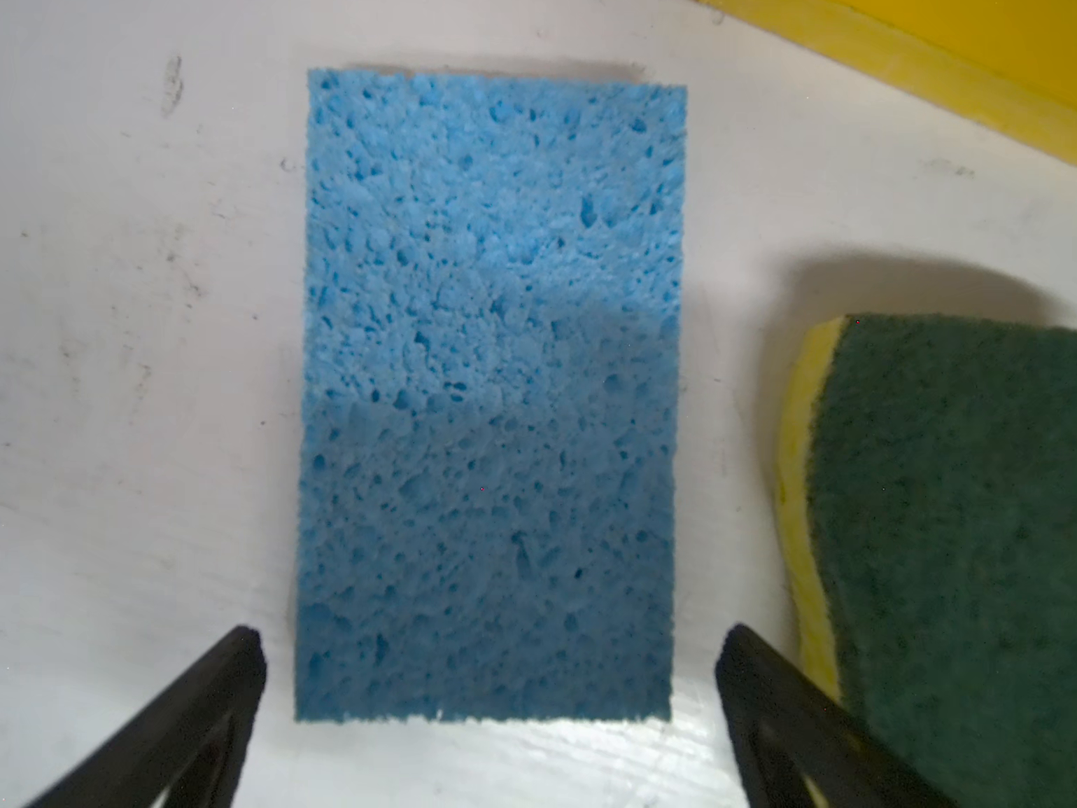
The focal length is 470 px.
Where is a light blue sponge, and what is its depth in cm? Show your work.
Location: (491, 389)
Edges: (303, 395), (677, 403)
Size in pixels = sqrt((677 - 303)^2 + (403 - 395)^2) = 374 px
Actual size ≈ 7.3 cm
Distance = focal length * actual size / size in pixels = 470 * 7.3 / 374 = 9.2 cm
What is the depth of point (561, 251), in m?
0.093
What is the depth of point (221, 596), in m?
0.108
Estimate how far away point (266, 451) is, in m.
0.108
